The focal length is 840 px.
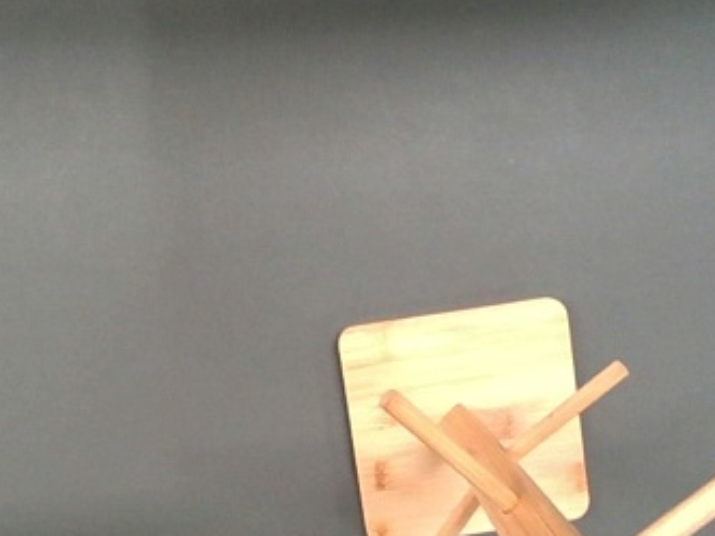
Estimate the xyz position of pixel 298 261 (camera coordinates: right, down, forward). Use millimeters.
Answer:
(-43, -4, 591)

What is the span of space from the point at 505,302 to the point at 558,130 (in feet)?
0.411

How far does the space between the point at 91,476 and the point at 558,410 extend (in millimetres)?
340

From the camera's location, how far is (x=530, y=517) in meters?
0.345

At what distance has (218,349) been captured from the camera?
589 millimetres

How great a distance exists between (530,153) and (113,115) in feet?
0.964

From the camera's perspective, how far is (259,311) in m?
0.590

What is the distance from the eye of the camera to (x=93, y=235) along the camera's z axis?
1.919ft

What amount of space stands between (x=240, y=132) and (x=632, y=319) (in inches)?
12.08

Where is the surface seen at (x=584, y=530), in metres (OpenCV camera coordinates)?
(0.165, 0.191, 0.602)

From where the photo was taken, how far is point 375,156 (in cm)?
59.4

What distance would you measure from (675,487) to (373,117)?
343 millimetres

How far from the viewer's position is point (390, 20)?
0.594 metres

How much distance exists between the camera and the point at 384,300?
594 millimetres

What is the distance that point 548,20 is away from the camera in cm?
59.8

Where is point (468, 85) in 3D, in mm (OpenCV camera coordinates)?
(76, -126, 596)

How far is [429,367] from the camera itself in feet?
1.919

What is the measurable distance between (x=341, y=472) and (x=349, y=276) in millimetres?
141
